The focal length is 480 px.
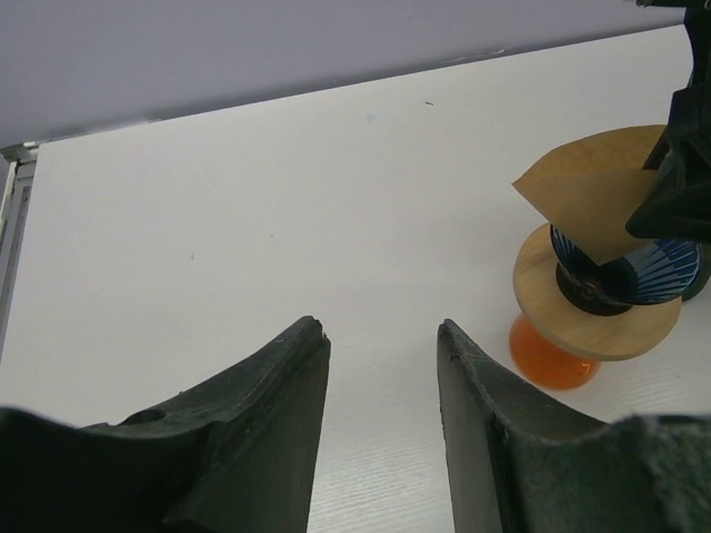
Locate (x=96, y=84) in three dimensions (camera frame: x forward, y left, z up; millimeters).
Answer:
(643, 330, 232)

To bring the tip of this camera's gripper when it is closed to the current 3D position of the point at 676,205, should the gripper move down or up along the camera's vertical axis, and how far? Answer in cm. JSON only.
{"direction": "up", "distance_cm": 4.8}

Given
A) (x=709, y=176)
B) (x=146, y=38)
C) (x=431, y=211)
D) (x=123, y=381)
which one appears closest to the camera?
(x=709, y=176)

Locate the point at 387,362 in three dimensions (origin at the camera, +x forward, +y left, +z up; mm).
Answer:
(469, -32, -94)

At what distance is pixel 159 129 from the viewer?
675 millimetres

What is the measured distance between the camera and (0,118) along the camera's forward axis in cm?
65.6

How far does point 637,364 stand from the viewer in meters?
0.442

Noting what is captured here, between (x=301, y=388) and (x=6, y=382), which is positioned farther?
(x=6, y=382)

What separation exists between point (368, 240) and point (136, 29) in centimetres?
37.6

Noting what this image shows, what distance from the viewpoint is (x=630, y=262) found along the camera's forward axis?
0.317m

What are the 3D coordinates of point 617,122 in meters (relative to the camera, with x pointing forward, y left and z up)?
(0.615, -0.350, 0.192)

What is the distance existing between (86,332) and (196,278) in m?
0.120

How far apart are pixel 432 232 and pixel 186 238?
0.284 metres

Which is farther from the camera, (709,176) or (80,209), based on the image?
(80,209)

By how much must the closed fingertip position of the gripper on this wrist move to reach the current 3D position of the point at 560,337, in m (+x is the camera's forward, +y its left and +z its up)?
(0.170, -0.133, -0.030)

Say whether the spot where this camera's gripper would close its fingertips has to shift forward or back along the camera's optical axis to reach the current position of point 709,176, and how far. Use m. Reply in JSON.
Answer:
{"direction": "forward", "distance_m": 0.048}

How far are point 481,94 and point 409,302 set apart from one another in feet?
1.128

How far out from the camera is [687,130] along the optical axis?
0.164m

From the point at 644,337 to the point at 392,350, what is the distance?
9.11 inches

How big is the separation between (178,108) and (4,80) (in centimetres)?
19.3

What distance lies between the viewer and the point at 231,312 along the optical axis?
515 mm

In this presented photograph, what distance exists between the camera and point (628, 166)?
9.76 inches

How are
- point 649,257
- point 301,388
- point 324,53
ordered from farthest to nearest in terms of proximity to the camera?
point 324,53
point 649,257
point 301,388

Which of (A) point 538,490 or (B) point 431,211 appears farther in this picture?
(B) point 431,211

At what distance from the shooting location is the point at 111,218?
1.963ft

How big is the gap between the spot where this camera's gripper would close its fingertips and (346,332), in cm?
34.5

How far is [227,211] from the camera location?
1.932 ft
